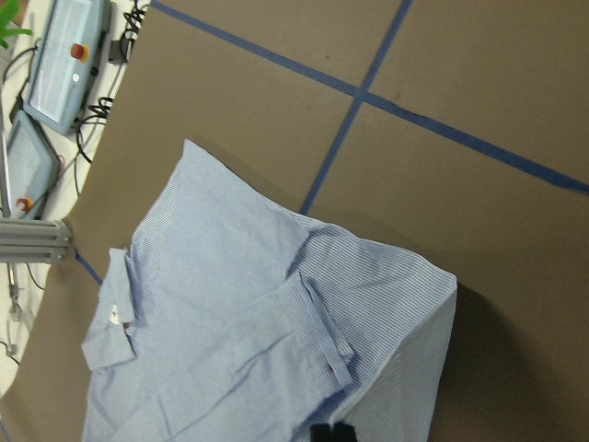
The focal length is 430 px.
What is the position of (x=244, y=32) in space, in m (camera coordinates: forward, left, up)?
(0.520, 0.063, 0.228)

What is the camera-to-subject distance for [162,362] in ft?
1.803

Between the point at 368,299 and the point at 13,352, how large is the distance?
3.217 feet

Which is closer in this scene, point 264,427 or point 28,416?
point 264,427

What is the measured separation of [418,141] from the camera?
15.22 inches

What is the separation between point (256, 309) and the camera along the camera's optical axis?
1.523 feet

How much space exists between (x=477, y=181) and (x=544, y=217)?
0.058 m

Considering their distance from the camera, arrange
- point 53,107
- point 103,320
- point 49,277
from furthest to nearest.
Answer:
point 53,107
point 49,277
point 103,320

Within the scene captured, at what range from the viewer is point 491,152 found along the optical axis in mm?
350

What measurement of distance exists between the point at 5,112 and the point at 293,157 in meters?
1.042

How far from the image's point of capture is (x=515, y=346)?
0.329 m

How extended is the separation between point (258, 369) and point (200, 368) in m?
0.093

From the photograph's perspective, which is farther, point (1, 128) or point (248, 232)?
point (1, 128)

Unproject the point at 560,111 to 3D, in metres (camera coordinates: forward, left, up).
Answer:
(0.325, -0.203, 0.083)

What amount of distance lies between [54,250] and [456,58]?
639 millimetres

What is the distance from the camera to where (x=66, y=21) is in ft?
3.002

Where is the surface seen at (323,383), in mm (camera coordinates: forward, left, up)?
(410, -27, -158)

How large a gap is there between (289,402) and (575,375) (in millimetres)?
258

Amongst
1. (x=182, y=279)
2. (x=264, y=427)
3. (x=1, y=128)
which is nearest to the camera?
(x=264, y=427)

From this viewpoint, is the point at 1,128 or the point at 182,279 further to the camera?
the point at 1,128

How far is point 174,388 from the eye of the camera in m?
0.532

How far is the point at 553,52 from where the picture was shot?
0.331 meters

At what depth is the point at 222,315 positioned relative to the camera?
1.624 feet
